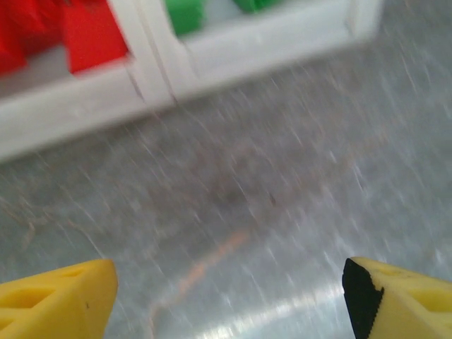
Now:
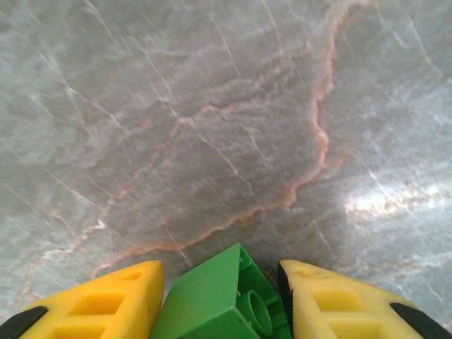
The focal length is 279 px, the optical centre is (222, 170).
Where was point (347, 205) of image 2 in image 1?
out of view
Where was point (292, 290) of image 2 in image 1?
on the gripper
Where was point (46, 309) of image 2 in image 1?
on the gripper
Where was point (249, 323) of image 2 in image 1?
out of view
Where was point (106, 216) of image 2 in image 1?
out of view
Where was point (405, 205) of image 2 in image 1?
out of view
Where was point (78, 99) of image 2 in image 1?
out of view
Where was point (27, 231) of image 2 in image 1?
out of view
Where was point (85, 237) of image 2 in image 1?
out of view
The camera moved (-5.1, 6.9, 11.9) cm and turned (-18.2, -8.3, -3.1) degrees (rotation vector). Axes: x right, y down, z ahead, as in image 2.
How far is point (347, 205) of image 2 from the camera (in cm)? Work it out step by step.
Match in image 1: out of view, so can't triangulate
Depth by eye ≈ 8.6 cm
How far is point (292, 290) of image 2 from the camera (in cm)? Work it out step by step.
Match in image 1: it moves with the camera, so can't triangulate
Depth by eye ≈ 7.1 cm
